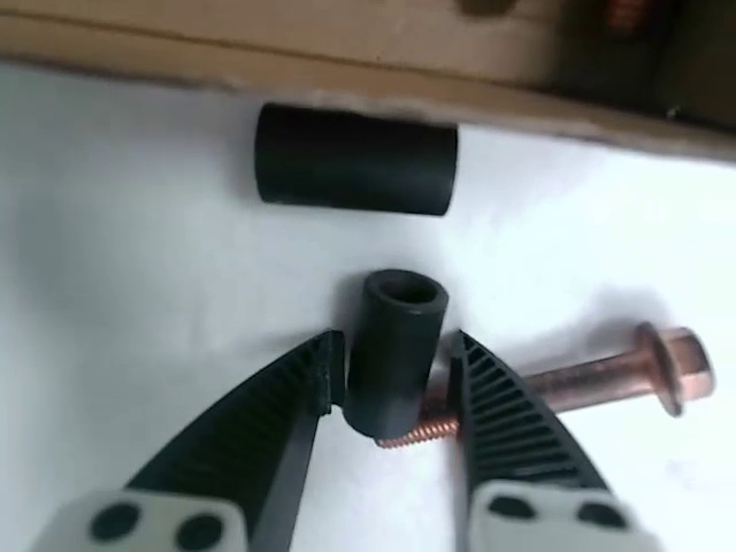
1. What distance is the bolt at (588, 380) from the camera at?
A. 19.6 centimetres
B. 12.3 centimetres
B.
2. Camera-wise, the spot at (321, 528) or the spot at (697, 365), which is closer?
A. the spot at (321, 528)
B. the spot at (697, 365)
B.
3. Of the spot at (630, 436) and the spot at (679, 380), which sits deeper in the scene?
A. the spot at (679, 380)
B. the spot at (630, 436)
B.
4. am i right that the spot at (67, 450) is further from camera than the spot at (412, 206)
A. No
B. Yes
B.
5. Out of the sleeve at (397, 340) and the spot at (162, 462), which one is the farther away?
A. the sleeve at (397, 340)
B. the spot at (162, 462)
A.
